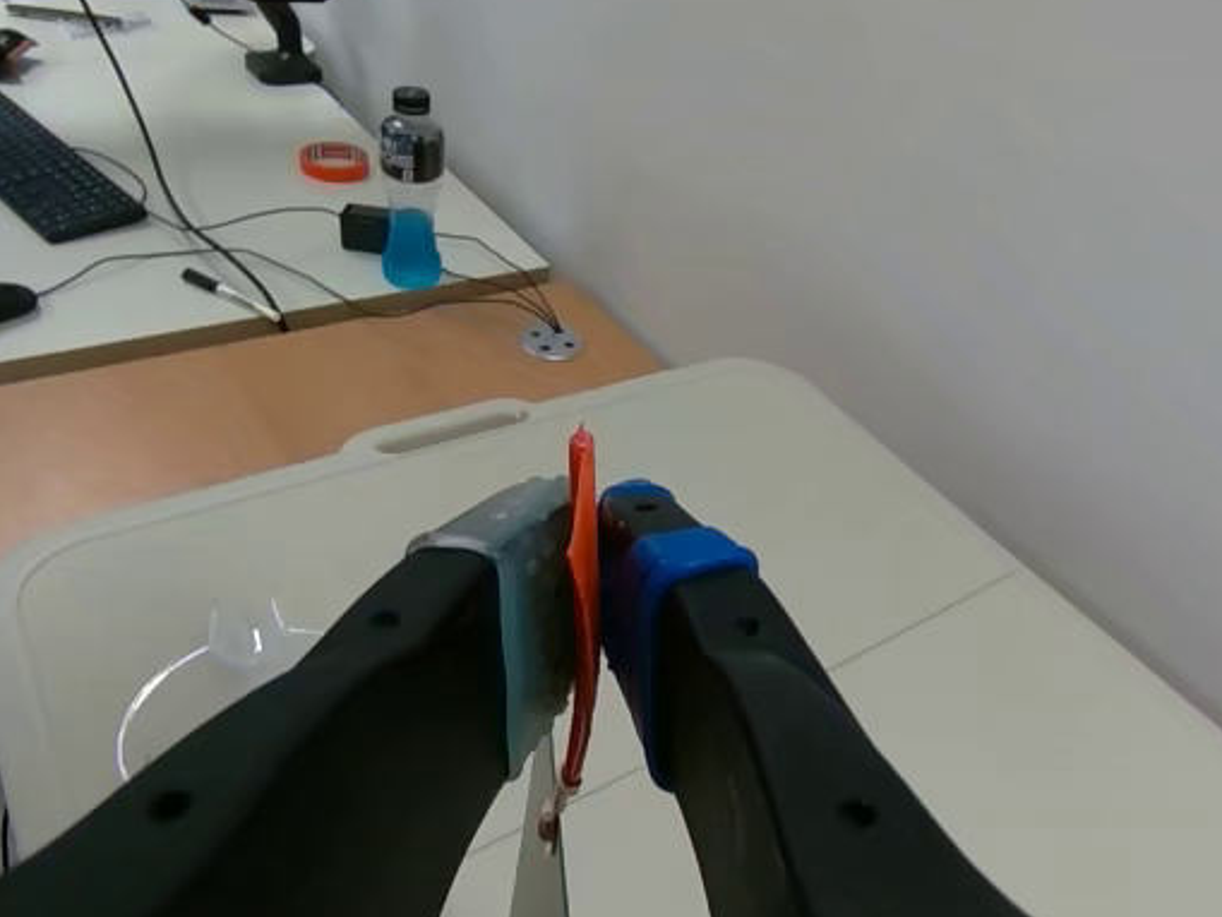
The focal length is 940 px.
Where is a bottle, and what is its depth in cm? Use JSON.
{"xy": [411, 135], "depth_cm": 99.6}
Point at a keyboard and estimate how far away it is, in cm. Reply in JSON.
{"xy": [37, 176], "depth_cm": 111.2}
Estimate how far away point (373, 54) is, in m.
1.477
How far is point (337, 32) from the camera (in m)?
1.563
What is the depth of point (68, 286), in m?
0.986
